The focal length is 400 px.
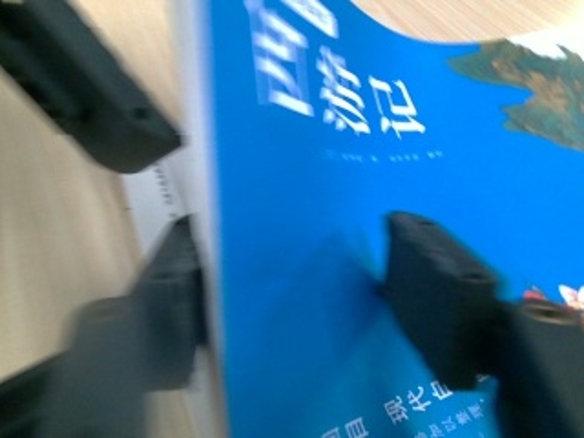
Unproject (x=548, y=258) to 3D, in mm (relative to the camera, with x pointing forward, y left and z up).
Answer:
(168, -104, -16)

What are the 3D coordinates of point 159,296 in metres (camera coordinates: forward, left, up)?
(0.070, 0.024, -0.014)

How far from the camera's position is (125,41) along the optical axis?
0.734 feet

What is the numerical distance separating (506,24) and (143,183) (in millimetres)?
294

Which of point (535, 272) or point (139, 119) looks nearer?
point (139, 119)

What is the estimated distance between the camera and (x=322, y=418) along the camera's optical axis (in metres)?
0.112

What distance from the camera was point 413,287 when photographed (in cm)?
8.4

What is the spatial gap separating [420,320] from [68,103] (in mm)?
87

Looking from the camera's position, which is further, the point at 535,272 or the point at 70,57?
the point at 535,272

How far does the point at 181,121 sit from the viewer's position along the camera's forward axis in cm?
19.3

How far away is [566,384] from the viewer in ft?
0.166

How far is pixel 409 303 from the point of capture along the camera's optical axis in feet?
0.281

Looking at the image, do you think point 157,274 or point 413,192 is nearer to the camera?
point 157,274

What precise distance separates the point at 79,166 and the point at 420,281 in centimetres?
15.0

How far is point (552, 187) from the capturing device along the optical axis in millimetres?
195

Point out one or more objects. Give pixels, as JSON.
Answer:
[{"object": "cover", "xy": [344, 252]}]

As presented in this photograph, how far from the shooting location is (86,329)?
0.059m
